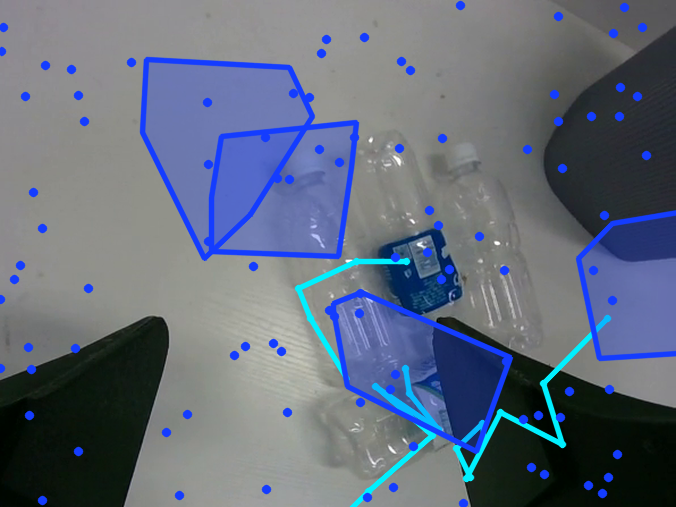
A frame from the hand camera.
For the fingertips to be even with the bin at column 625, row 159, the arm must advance twenty-eight centimetres.
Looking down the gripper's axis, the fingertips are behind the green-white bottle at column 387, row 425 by six centimetres.
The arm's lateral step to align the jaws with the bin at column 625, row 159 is thirty-one centimetres to the right.
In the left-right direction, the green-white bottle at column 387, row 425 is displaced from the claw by six centimetres to the right.
